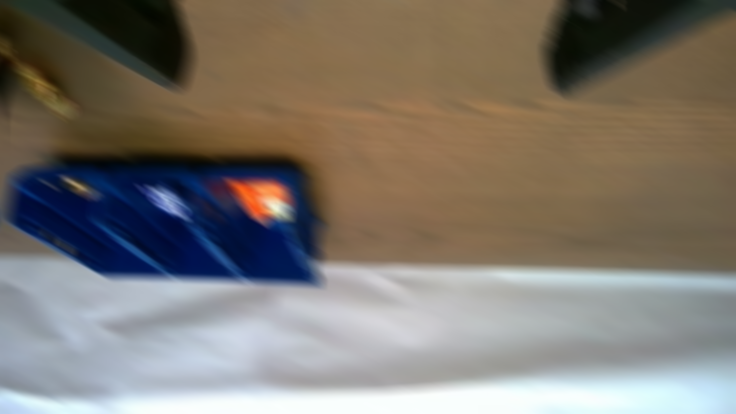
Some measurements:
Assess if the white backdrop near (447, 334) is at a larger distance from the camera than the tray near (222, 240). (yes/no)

Yes.

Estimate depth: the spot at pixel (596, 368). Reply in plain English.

Looks like 53.3 centimeters.

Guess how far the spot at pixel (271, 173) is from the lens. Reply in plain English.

Around 38.3 centimeters.

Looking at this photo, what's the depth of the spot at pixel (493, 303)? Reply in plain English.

Looks like 59.0 centimeters.

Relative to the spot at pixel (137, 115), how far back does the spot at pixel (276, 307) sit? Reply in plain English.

Roughly 25.7 centimeters.

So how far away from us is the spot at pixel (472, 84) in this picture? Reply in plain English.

Approximately 30.6 centimeters.

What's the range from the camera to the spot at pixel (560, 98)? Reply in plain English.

It's roughly 31.3 centimeters from the lens.

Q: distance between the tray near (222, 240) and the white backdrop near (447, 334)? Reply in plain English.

About 35.7 centimeters.

